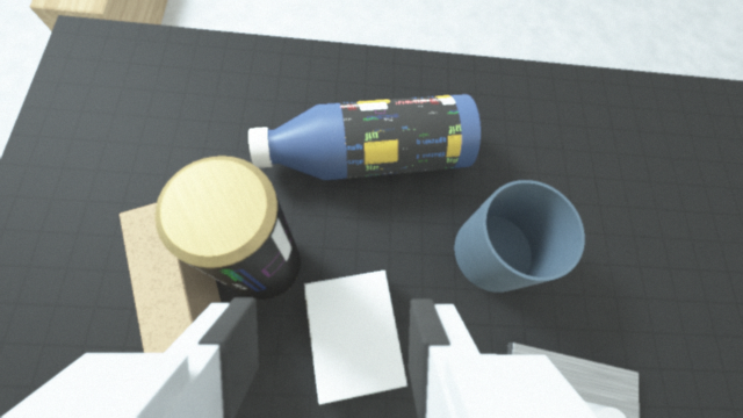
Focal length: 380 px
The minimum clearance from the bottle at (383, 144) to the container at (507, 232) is 3.5 cm.
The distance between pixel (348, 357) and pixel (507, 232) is 16.4 cm.
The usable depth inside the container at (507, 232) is 6.6 cm.
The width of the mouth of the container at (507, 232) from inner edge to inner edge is 6.4 cm.
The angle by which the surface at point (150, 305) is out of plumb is 90 degrees.
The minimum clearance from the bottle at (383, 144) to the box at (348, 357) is 7.6 cm.
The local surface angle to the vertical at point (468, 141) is 46 degrees.
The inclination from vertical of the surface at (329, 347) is 90 degrees.
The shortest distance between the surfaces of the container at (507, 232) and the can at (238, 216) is 12.2 cm.
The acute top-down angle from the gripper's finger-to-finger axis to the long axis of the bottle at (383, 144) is 8 degrees.
